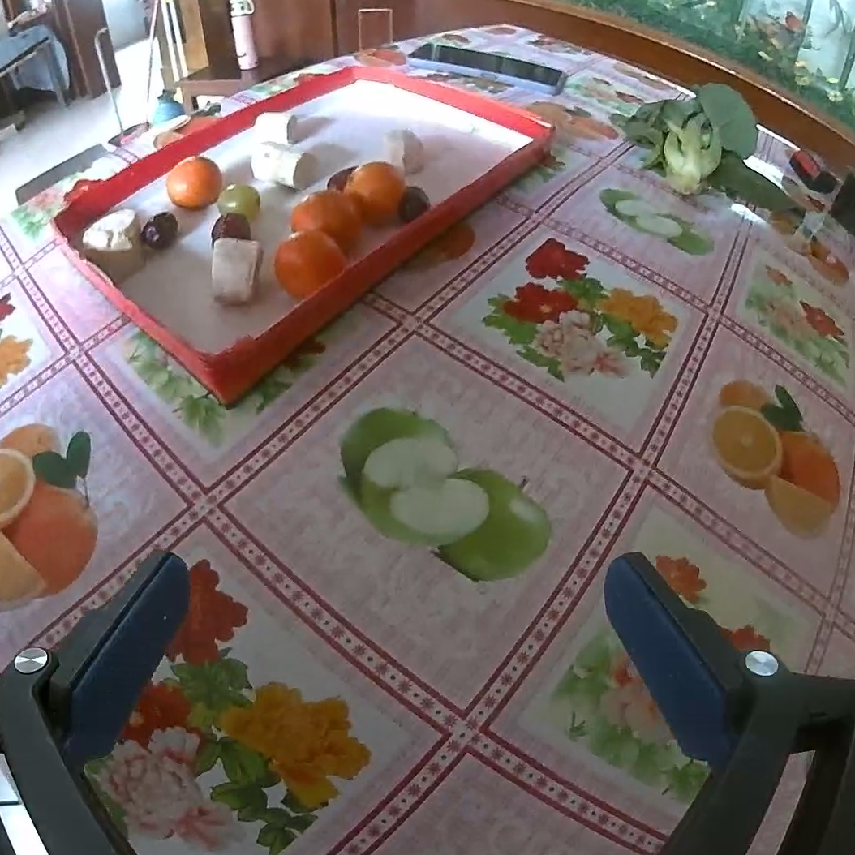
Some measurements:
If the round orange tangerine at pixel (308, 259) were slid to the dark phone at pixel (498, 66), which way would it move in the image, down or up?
up
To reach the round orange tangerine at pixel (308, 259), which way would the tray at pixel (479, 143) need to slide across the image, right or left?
left
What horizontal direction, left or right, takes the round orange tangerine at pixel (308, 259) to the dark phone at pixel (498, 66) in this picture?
right
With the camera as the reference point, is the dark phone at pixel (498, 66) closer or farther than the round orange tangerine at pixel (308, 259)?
farther
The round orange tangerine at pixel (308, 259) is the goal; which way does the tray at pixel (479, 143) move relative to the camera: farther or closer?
closer
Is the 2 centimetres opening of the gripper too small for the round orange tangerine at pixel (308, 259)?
yes
